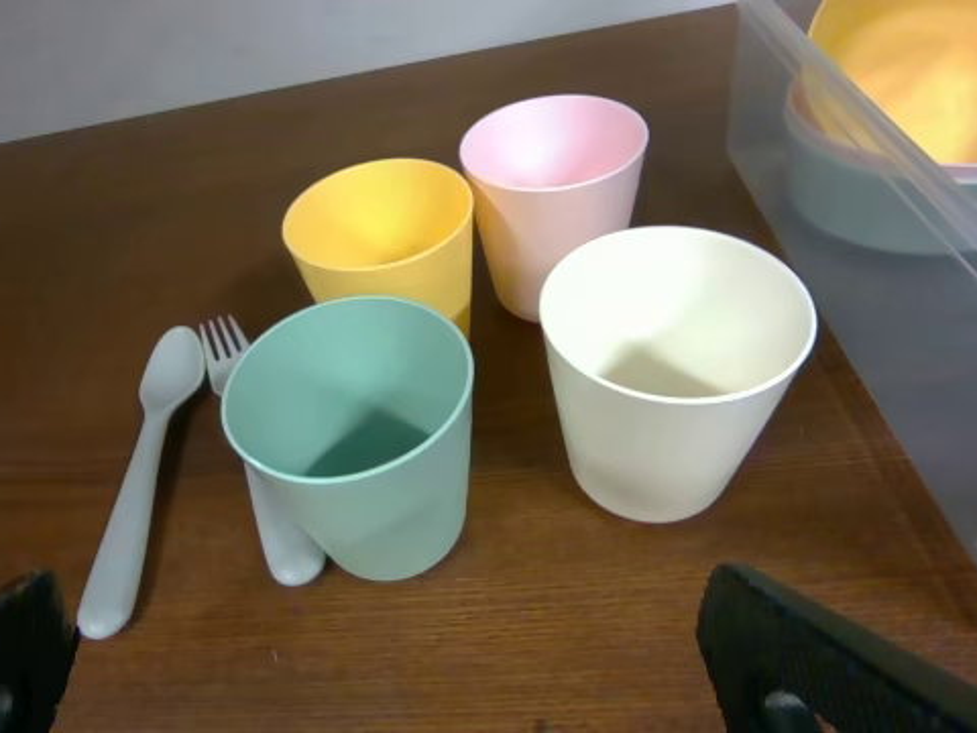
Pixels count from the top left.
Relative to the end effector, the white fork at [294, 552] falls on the left.
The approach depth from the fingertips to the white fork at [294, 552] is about 125 millimetres.
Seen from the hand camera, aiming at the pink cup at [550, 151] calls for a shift up.
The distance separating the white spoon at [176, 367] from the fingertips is 263 millimetres.
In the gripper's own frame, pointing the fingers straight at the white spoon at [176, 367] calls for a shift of 109 millimetres left and 74 millimetres down.
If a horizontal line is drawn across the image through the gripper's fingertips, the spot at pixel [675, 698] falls below it.
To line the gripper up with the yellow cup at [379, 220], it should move 6 millimetres left and 0 millimetres up.
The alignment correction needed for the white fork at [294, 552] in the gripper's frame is 37 millimetres left and 102 millimetres down.
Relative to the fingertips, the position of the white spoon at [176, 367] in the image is higher.
